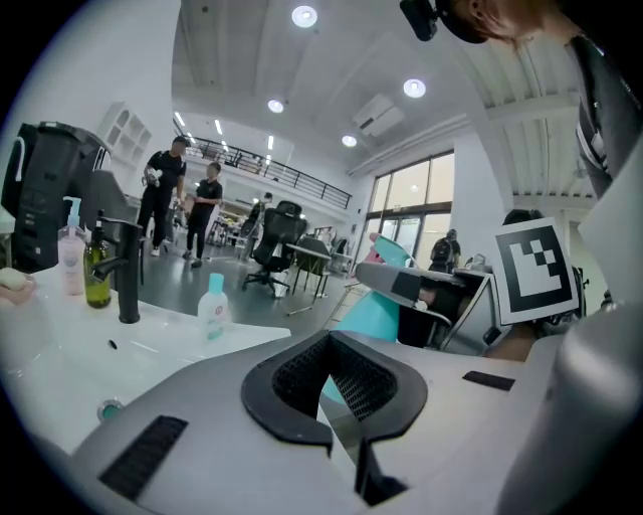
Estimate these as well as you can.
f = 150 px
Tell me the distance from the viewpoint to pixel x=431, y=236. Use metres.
3.303
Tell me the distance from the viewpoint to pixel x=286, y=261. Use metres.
1.717
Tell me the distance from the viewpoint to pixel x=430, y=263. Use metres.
3.182
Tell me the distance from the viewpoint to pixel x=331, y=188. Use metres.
6.107
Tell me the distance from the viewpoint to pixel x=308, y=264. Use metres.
1.722
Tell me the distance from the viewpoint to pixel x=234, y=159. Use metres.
4.574
